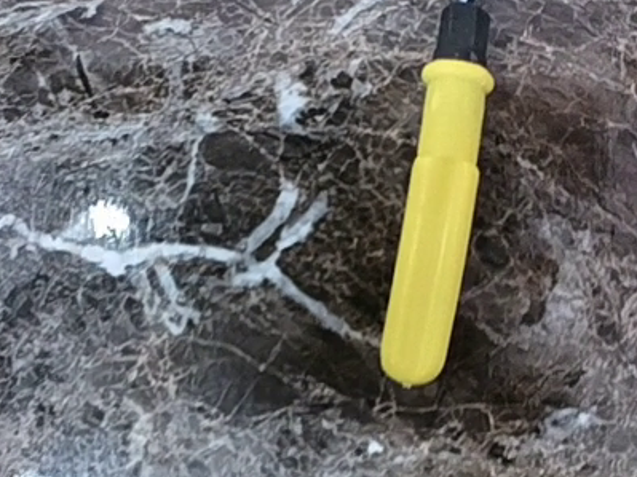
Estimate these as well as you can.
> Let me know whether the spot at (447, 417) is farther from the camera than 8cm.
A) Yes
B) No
A) Yes
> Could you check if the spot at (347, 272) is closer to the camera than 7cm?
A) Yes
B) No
B) No
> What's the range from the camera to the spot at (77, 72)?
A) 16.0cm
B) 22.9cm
A) 16.0cm
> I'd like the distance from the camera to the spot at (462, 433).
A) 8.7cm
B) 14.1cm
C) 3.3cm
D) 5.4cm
B) 14.1cm
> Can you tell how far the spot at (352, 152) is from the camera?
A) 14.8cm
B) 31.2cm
A) 14.8cm
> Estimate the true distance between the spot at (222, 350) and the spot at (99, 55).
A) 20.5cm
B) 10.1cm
B) 10.1cm
